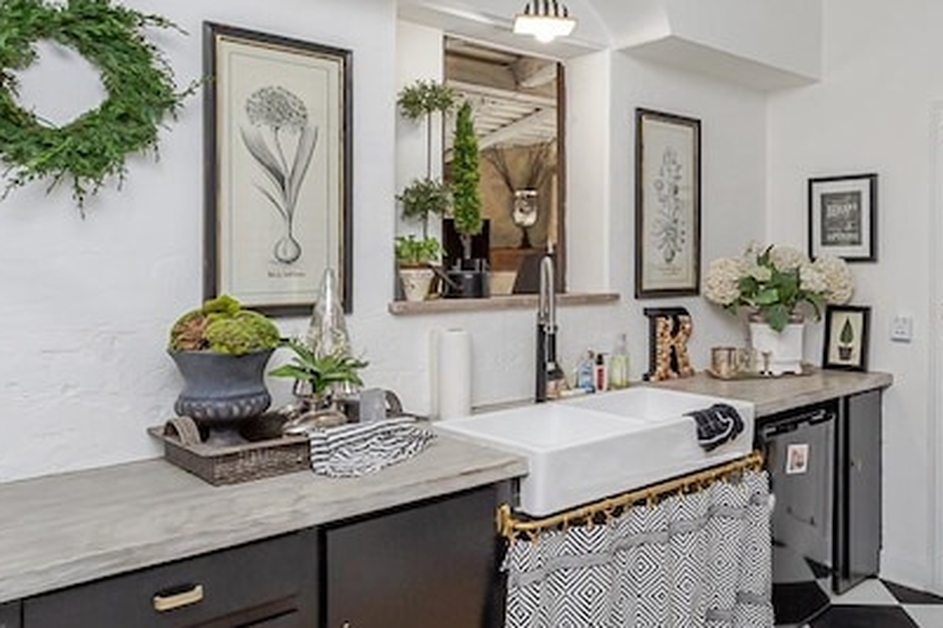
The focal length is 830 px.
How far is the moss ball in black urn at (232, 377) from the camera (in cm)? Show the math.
Endpoints: (223, 294), (223, 443)
Actual span ≈ 34.2 cm
Apparent span = 443 - 294 = 149 px
Depth = focal length * actual span / apparent span = 830 * 34.2 / 149 = 190.5 cm
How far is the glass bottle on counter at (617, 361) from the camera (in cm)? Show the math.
Endpoints: (619, 335), (617, 389)
Actual span ≈ 20.3 cm
Apparent span = sqrt((619 - 617)^2 + (389 - 335)^2) = 54 px
Depth = focal length * actual span / apparent span = 830 * 20.3 / 54 = 312.0 cm
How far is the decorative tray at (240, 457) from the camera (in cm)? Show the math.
Endpoints: (161, 451), (309, 448)
Actual span ≈ 33.0 cm
Apparent span = sqrt((309 - 161)^2 + (451 - 448)^2) = 148 px
Depth = focal length * actual span / apparent span = 830 * 33.0 / 148 = 185.1 cm
